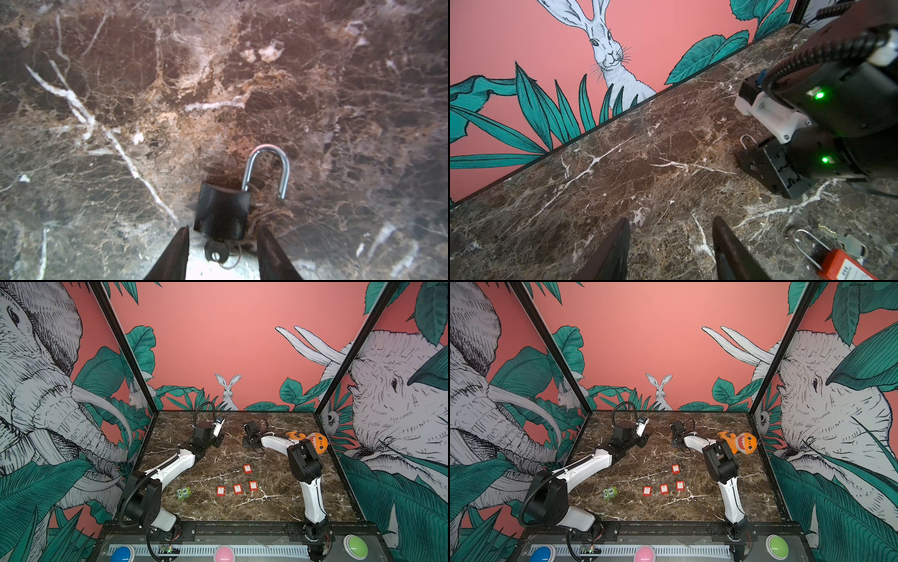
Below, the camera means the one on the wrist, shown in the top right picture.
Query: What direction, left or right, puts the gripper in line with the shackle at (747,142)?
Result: Right.
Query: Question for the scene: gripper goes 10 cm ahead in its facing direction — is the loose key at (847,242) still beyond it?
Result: No.
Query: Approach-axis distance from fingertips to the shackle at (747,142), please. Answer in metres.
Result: Roughly 0.220 m.
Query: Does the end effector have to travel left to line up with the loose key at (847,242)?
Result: No.
